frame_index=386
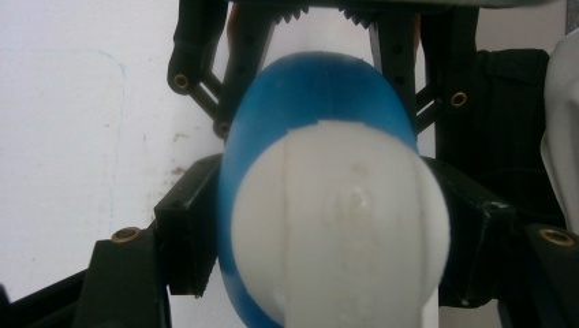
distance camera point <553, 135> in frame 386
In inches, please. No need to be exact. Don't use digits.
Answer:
Thirteen inches
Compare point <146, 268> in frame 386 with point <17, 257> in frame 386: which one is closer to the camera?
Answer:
Point <146, 268> in frame 386
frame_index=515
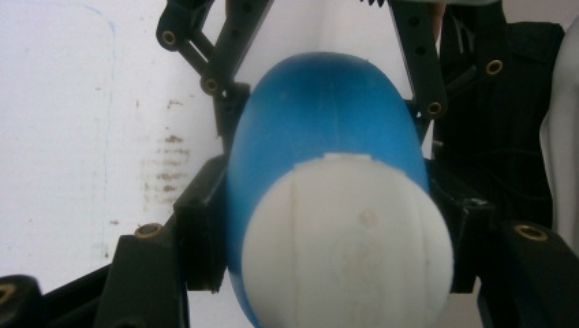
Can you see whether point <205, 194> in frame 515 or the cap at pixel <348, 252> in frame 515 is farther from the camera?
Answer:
Point <205, 194> in frame 515
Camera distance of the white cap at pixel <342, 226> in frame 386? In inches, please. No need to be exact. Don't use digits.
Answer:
Two inches
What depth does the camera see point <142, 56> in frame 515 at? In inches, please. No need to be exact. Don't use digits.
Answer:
Eleven inches
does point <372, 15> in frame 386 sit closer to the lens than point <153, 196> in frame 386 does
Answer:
Yes
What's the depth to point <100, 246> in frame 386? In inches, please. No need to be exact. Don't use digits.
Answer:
Three inches
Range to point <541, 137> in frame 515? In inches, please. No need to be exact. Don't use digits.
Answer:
Fourteen inches
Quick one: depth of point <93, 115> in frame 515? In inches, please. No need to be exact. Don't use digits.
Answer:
Eleven inches
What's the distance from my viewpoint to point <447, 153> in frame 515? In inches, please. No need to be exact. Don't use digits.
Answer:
Seventeen inches
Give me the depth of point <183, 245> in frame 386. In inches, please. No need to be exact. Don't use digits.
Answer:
Three inches
